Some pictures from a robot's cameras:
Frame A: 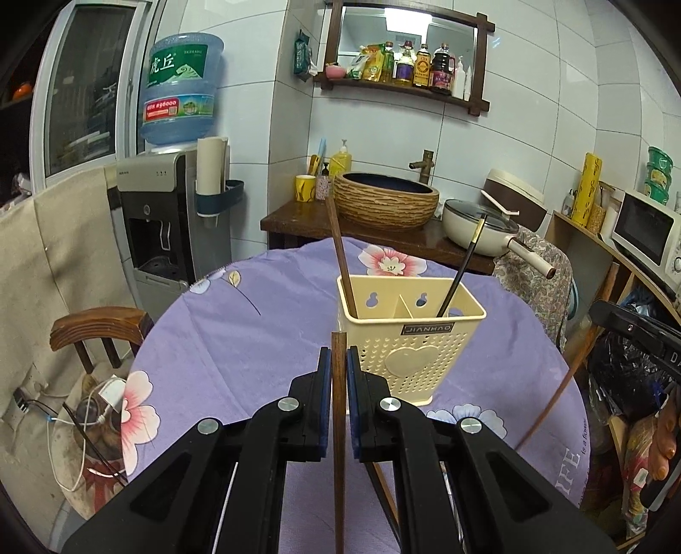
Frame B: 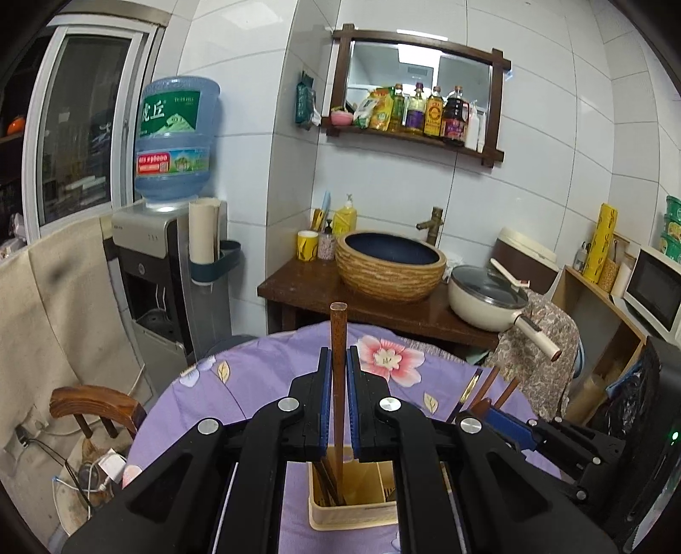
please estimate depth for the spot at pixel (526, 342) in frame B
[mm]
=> About 664 mm.
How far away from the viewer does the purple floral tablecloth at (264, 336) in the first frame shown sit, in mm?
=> Roughly 385 mm.
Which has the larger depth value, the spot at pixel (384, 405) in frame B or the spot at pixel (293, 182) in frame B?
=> The spot at pixel (293, 182) in frame B is further away.
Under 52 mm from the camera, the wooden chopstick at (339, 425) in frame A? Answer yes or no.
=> No
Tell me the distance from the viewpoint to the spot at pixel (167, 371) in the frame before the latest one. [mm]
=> About 295 mm.
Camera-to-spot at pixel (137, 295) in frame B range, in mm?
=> Looks like 738 mm.
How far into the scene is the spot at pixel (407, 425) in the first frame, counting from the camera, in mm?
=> I'd estimate 68 mm.
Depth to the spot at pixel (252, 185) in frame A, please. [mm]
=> It's 842 mm away.
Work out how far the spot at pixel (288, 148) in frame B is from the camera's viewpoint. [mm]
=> Its depth is about 790 mm.
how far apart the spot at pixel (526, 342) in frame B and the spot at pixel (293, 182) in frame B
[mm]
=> Close to 982 mm.
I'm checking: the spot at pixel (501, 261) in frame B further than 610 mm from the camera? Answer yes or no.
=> Yes
